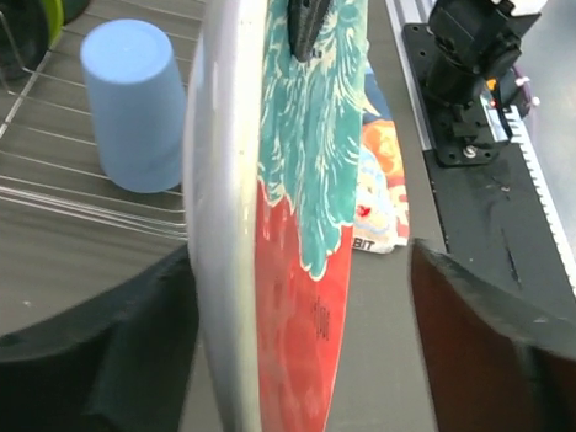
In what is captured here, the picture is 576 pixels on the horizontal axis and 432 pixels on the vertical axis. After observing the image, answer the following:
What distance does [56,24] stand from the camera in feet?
1.439

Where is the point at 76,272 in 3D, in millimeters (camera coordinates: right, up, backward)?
(-179, -48, -415)

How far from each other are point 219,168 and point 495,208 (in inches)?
18.69

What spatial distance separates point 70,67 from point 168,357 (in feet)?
1.533

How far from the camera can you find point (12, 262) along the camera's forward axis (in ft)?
1.355

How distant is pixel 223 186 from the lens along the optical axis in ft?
0.220

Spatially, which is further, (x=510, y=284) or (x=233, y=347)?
(x=510, y=284)

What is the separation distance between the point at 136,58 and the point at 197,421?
0.273 meters

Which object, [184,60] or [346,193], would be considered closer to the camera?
[346,193]

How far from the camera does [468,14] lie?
0.414 meters

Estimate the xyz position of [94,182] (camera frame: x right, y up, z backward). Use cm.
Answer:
(-18.0, 3.1, -45.0)

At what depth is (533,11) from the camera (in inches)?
15.87

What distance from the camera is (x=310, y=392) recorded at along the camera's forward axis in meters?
0.181

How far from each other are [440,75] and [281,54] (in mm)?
399

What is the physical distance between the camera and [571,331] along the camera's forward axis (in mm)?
80

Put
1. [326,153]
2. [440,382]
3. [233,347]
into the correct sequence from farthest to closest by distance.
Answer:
1. [326,153]
2. [440,382]
3. [233,347]

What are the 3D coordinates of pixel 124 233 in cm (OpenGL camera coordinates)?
(-14.5, -1.5, -43.5)

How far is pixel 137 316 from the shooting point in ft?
0.305

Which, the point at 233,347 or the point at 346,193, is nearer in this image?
the point at 233,347

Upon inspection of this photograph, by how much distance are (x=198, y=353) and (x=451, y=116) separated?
35.5cm

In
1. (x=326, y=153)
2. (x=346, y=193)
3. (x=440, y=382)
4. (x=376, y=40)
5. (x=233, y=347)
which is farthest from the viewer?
(x=376, y=40)

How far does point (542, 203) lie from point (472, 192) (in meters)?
0.078

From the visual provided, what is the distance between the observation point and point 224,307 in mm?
73
